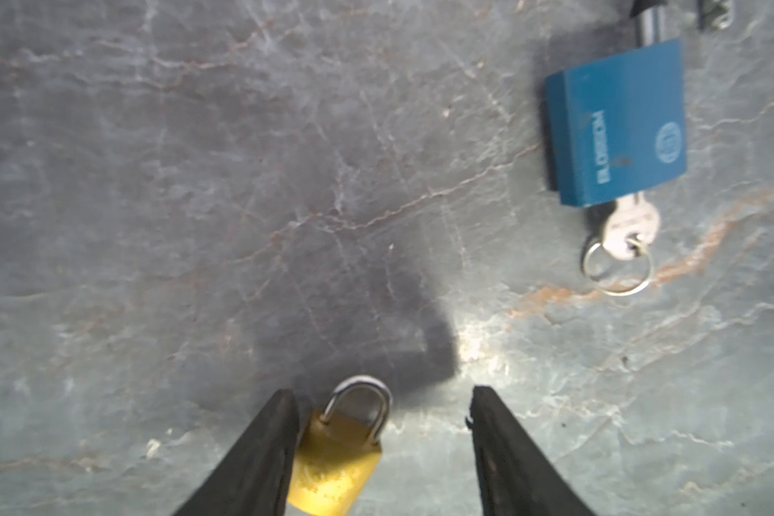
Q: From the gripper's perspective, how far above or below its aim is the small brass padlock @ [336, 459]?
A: down 0.9 cm
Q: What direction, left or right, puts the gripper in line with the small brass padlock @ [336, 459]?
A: left
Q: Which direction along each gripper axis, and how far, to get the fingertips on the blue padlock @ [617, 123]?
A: right 6.3 cm, up 7.3 cm, forward 2.4 cm
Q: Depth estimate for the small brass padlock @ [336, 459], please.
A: 9.2 cm
